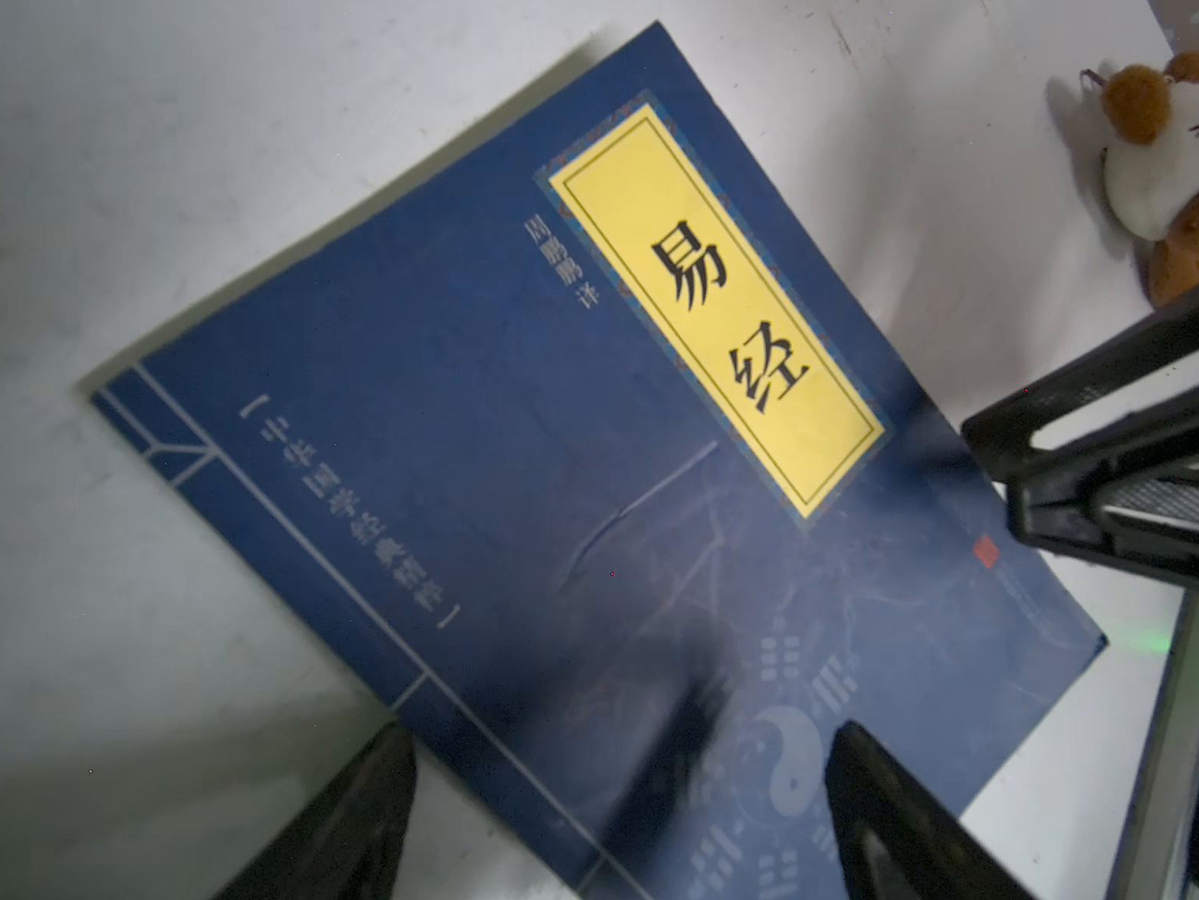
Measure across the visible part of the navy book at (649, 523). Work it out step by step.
Real size ≈ 13.2 cm
Endpoints: (395, 708), (891, 348)
Size in pixels = √((891 − 395)² + (708 − 348)²) = 613 px
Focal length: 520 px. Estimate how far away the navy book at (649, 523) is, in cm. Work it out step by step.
Distance from the camera = focal length × real size ÷ size in pixels = 520 × 13.2 ÷ 613 = 11.2 cm
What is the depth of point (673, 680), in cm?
10.9
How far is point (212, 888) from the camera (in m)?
0.08
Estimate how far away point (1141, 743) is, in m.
0.20
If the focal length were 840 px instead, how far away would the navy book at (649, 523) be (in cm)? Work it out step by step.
Distance from the camera = focal length × real size ÷ size in pixels = 840 × 13.2 ÷ 613 = 18.1 cm
